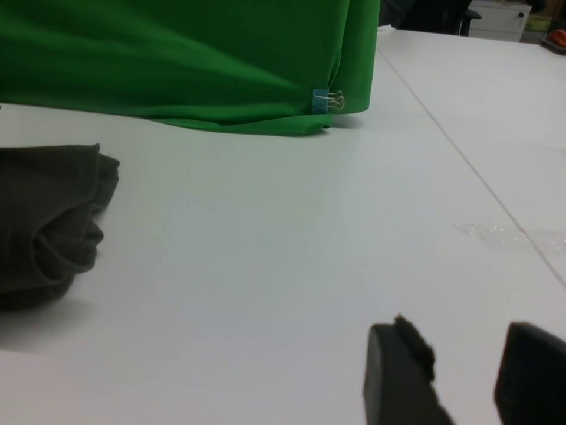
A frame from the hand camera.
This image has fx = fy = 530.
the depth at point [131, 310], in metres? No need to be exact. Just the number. 0.36
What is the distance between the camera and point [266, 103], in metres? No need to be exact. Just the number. 0.66
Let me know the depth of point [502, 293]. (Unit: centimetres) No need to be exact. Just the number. 42
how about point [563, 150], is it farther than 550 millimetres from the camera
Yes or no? yes
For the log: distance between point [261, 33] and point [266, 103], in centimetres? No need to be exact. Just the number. 8
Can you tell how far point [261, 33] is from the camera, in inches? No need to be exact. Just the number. 24
